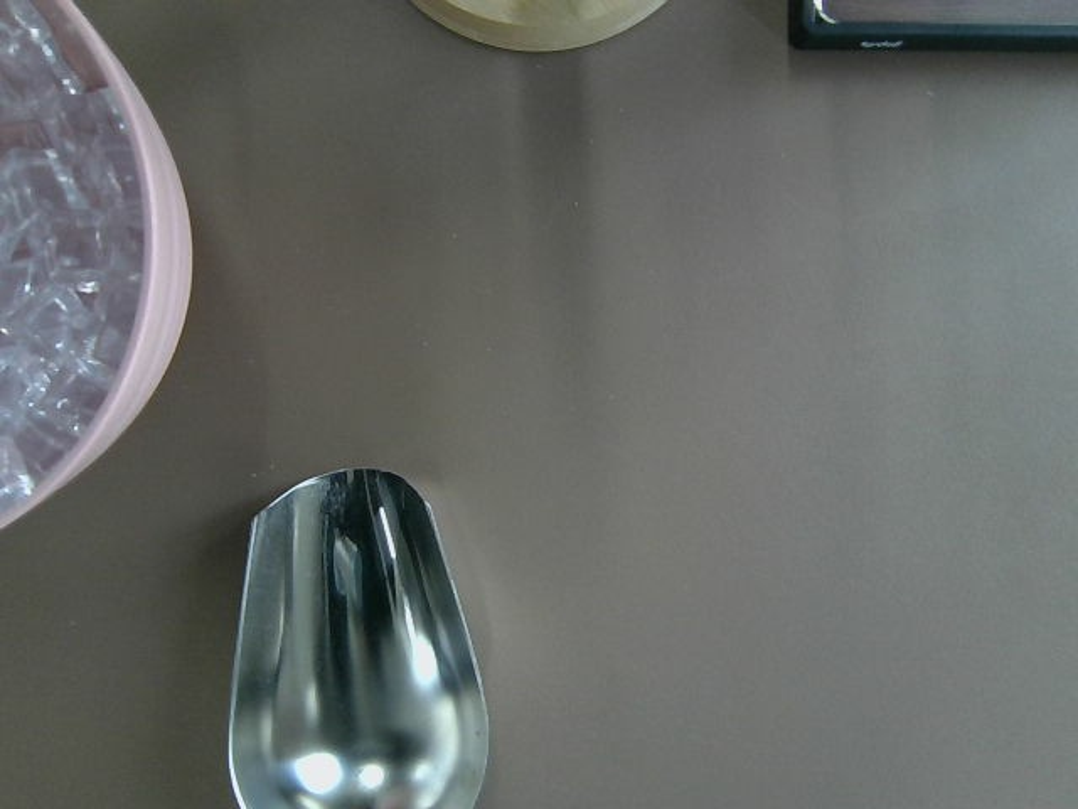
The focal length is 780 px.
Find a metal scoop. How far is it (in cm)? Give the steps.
Pixel: (357, 691)
Endpoints: (238, 639), (469, 639)
Size in pixels = 469 − 238 = 231 px
Real size ≈ 8.8 cm
Depth = focal length × real size / size in pixels = 780 × 8.8 / 231 = 29.7 cm
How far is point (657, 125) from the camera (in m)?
0.317
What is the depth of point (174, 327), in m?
0.259
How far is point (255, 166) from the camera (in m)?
0.316
